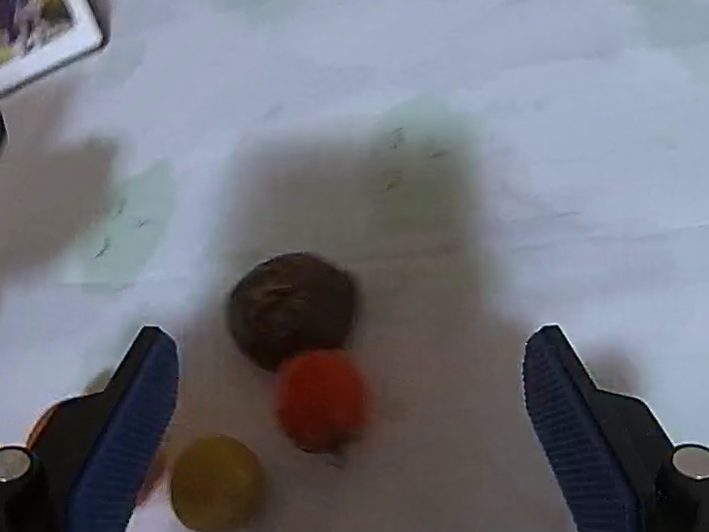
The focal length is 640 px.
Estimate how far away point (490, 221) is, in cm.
21.0
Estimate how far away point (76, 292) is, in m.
0.239
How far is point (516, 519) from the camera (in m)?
0.139
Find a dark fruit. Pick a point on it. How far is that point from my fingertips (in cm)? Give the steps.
Where the fingertips would meet: pixel (350, 352), depth ≈ 12.9 cm
Dark fruit: pixel (291, 304), depth ≈ 18.1 cm
Forward = object depth - fingertip depth = 18.1 - 12.9 = 5.2 cm
Right of the fingertips ≈ -1.7 cm
Down from the fingertips ≈ 0.0 cm
Total distance = √(forward² + right² + down²) = √(5.2² + (-1.7)² + 0.0²) = 5.5 cm
